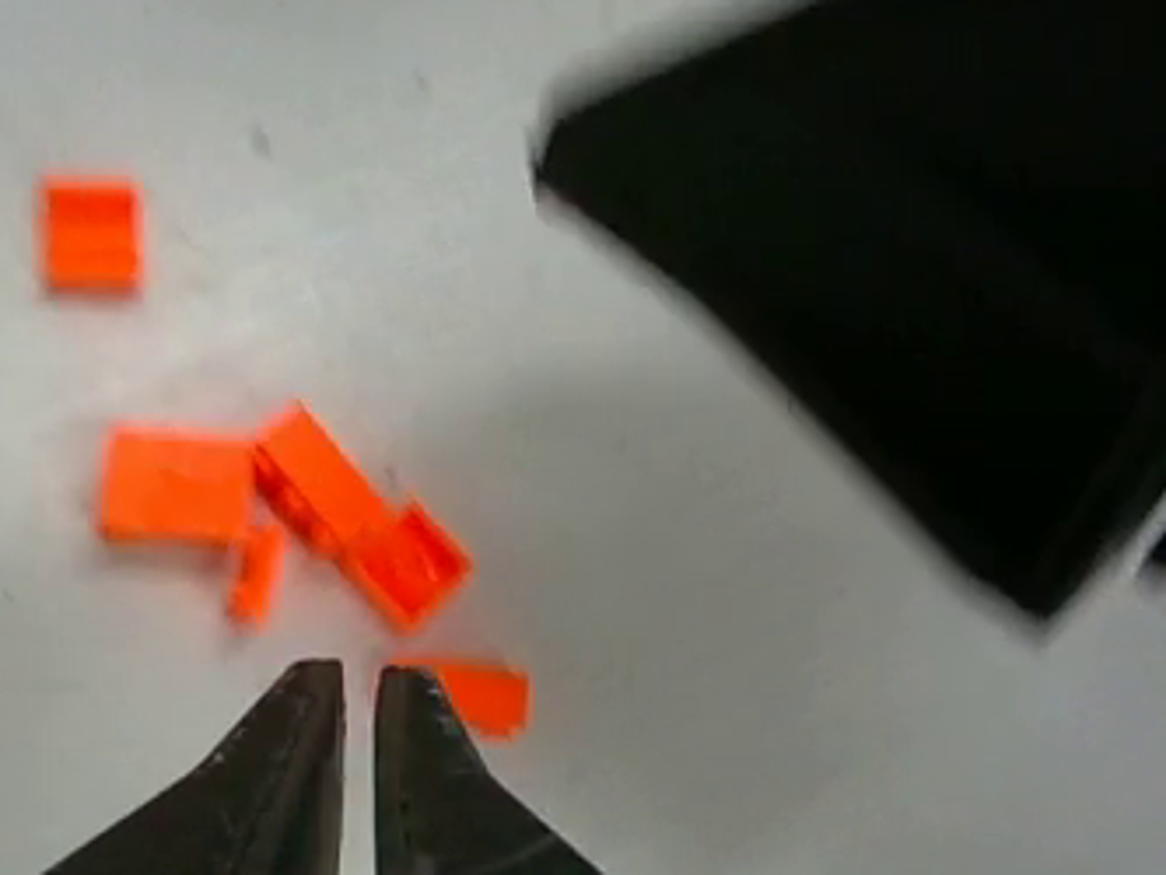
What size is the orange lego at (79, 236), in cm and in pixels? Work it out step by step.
Real size ~ 1.6 cm
Edges: (40, 236), (138, 236)
Size in the image = 138 - 40 = 98 px
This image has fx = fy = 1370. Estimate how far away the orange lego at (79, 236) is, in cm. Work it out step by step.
Distance from the camera = focal length * real size / size in the image = 1370 * 1.6 / 98 = 22.4 cm
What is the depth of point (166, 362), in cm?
23.6
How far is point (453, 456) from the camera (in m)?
0.249
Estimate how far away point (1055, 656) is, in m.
0.280
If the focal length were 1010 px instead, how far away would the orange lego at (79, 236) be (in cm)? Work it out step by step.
Distance from the camera = focal length * real size / size in the image = 1010 * 1.6 / 98 = 16.5 cm
